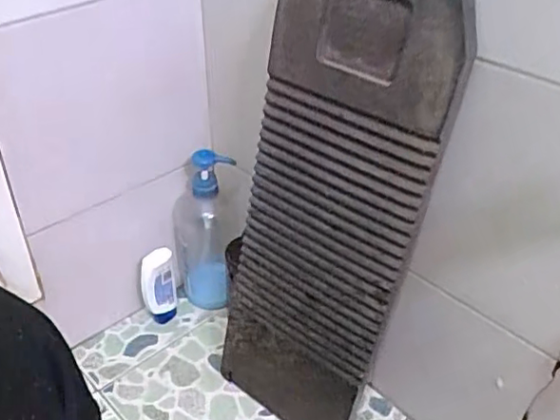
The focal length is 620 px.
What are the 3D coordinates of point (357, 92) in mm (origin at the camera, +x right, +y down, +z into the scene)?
(71, -107, 578)

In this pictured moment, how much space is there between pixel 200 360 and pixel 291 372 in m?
0.165

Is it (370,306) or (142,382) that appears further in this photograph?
(142,382)

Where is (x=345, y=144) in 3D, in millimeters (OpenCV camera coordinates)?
(63, -62, 606)

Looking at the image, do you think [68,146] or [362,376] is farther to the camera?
[68,146]

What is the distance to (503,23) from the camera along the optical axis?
0.585 metres

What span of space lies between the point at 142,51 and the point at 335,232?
40.2 cm

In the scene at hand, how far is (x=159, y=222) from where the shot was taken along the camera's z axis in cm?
84.3

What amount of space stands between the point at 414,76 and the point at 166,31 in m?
0.416

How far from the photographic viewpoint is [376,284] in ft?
2.065

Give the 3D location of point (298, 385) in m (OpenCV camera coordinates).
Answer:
(0.022, 0.214, 0.751)

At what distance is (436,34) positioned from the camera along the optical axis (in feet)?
1.705

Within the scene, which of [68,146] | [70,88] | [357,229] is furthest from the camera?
[68,146]

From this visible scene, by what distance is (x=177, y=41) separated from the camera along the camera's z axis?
34.23 inches

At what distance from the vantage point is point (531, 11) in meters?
0.587

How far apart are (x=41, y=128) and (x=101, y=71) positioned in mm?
171

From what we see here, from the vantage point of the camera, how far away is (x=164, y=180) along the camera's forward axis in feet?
2.649

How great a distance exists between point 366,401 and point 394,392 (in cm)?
4.6

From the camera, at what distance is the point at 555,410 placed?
0.627m

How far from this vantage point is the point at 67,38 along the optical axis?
0.740 m

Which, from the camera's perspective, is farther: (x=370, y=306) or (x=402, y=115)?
(x=370, y=306)

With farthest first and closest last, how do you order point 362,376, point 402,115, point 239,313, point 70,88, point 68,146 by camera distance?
point 68,146, point 70,88, point 239,313, point 362,376, point 402,115

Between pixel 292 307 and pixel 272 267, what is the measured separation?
2.06 inches
